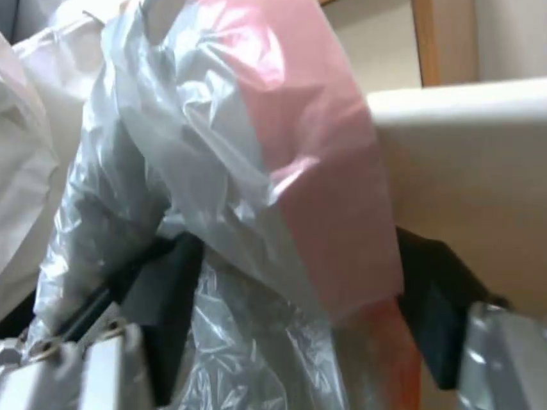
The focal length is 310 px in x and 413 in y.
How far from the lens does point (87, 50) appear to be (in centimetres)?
46.7

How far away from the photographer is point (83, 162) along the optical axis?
97mm

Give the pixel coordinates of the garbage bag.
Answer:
(246, 175)

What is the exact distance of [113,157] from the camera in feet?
0.300

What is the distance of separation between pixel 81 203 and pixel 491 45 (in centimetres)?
58.4

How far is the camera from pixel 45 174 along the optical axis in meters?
0.349

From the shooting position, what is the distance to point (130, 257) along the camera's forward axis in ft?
0.366

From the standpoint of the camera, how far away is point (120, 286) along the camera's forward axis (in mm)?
107

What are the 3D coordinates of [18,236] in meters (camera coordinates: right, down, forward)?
(-0.286, 0.026, 0.340)

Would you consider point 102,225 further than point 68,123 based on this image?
No

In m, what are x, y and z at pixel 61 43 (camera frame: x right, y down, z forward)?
(-0.307, -0.175, 0.444)

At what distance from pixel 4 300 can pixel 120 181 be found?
0.366m

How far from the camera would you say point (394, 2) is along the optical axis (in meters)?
0.229

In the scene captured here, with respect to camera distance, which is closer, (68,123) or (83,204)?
(83,204)

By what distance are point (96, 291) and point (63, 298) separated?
0.011 metres

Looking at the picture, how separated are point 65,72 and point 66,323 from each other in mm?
437

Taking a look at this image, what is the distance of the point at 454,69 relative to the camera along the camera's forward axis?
30.2 centimetres

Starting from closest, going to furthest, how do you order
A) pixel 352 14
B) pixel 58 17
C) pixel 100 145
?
pixel 100 145 → pixel 352 14 → pixel 58 17
